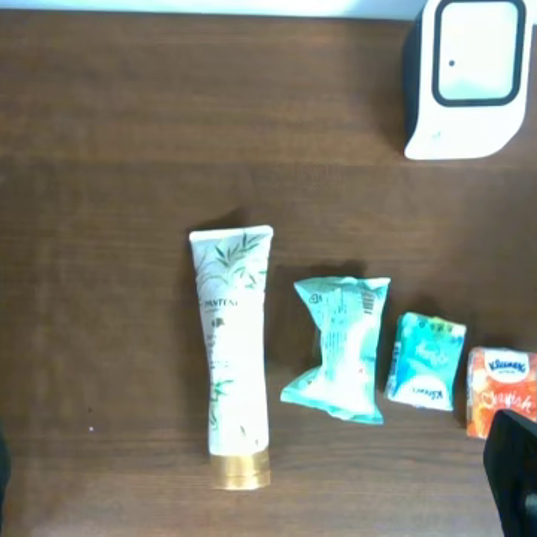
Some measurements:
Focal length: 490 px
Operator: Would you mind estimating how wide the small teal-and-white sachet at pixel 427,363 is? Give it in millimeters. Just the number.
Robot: 53
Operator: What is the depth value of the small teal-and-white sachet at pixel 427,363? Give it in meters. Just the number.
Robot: 0.400
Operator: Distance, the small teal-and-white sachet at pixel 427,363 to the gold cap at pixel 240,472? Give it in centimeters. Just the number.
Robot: 17.5
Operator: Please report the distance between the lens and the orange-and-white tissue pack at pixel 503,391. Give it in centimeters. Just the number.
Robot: 40.7
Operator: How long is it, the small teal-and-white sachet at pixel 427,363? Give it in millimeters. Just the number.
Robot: 76
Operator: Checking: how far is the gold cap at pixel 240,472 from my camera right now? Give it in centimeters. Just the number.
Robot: 37.8
